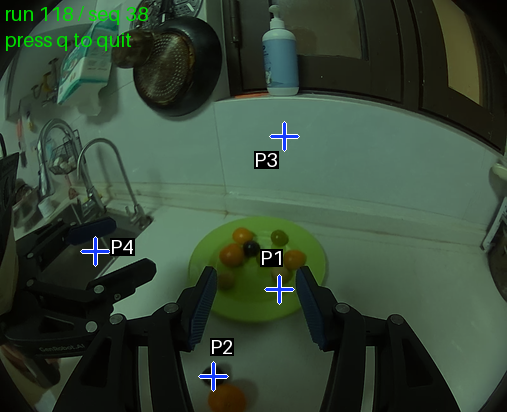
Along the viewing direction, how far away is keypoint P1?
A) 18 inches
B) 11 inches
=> B
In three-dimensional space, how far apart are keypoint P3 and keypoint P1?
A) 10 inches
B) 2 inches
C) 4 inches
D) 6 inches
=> A
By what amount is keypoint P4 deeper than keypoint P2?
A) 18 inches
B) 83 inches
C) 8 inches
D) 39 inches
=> C
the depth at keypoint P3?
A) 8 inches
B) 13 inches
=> B
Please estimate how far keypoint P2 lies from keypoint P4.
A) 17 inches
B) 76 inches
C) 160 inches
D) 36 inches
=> A
